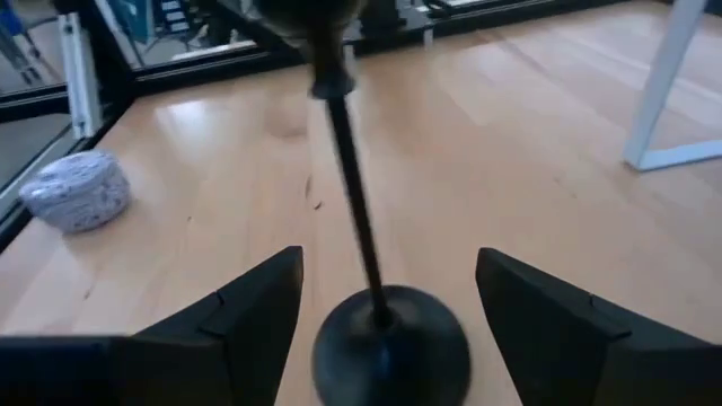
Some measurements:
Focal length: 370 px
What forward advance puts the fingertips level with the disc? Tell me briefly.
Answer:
Looks like 1.7 cm.
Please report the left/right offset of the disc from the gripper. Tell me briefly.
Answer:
About 0.5 cm right, I think.
